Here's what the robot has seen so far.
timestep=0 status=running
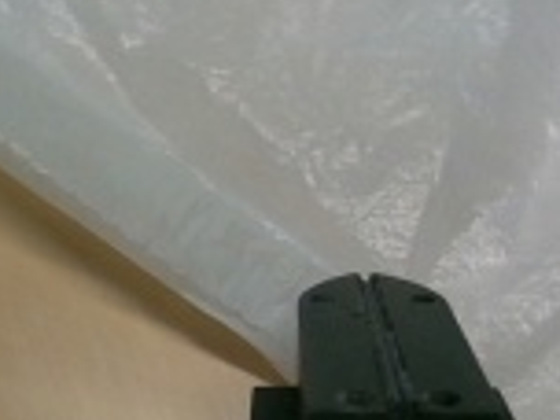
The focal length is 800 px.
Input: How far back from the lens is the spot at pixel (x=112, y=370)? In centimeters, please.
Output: ~11.1 cm
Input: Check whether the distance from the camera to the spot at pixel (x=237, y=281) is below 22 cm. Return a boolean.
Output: True
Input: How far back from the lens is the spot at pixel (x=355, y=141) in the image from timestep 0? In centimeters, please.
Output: ~12.5 cm
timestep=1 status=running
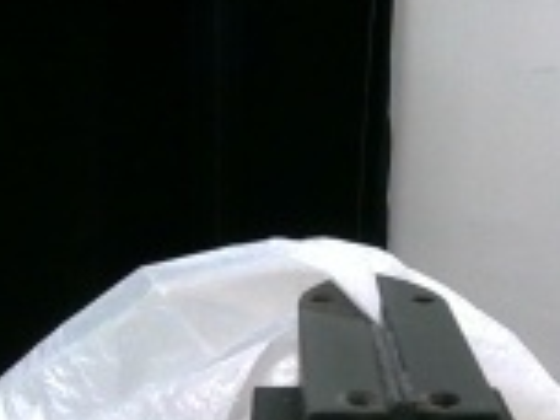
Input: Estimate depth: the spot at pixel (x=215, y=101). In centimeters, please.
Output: ~159.7 cm
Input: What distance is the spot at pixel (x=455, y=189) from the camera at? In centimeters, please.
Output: ~193.2 cm
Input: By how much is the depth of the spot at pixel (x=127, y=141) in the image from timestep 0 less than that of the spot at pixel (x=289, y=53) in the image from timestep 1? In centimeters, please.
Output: 146.6 cm
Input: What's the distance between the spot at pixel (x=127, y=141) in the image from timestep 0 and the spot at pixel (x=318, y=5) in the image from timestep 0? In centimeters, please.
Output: ~4.9 cm
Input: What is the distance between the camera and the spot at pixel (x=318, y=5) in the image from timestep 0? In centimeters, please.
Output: ~15.0 cm
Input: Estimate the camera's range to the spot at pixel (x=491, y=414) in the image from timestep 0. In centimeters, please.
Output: ~7.2 cm
